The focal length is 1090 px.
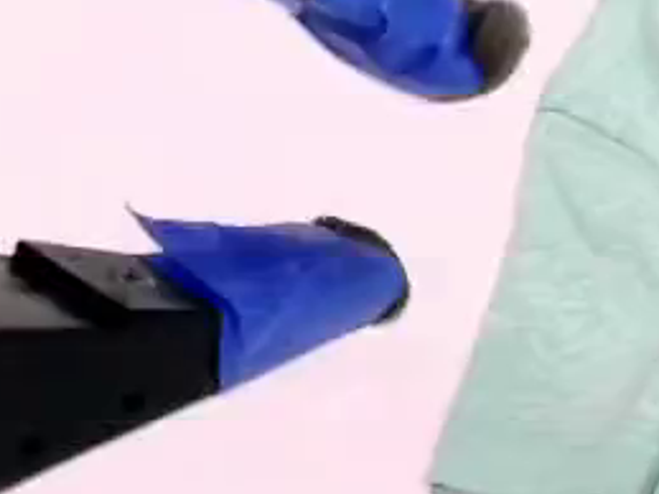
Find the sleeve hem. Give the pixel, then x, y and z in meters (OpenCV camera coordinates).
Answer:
(586, 444), at (0.050, 0.042, 0.205)

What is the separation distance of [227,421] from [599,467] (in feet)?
0.353

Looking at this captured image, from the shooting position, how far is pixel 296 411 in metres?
0.263

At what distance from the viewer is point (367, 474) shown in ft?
0.789

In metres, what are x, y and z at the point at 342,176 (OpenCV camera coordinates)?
(0.004, -0.020, 0.286)

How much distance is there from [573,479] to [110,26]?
259 millimetres

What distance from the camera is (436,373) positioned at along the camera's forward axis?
0.784 feet

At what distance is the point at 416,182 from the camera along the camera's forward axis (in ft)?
0.877

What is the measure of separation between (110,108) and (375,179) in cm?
13.0

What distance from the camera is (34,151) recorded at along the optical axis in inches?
15.55

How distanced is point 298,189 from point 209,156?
43 mm

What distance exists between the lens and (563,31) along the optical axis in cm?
25.6

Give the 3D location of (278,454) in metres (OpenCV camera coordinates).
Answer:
(-0.012, 0.054, 0.261)

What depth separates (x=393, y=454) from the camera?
9.35 inches

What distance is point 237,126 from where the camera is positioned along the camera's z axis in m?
0.325
